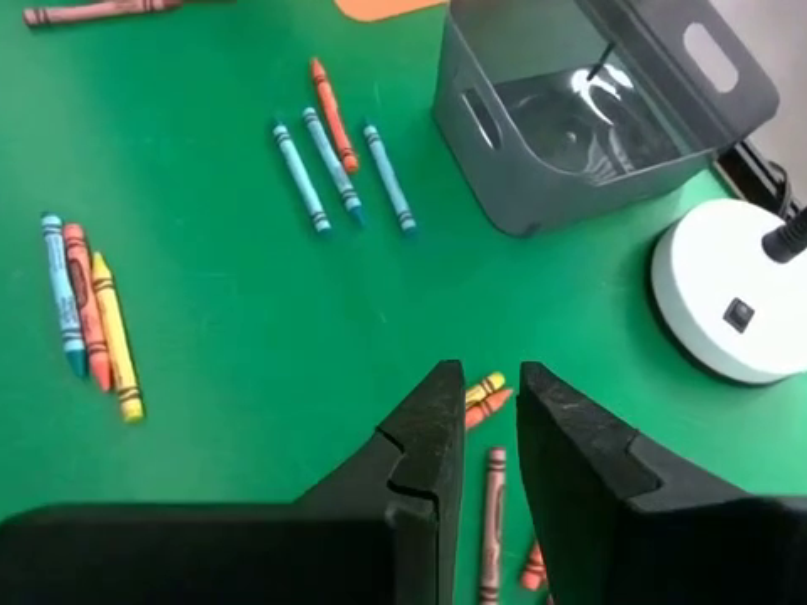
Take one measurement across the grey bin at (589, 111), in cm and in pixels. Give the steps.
True size ≈ 21.4 cm
Edge pixels: (436, 118), (769, 118)
Size in the image = 769 - 436 = 333 px
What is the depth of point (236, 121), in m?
0.343
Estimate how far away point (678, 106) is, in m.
0.411
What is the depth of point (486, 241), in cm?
35.2
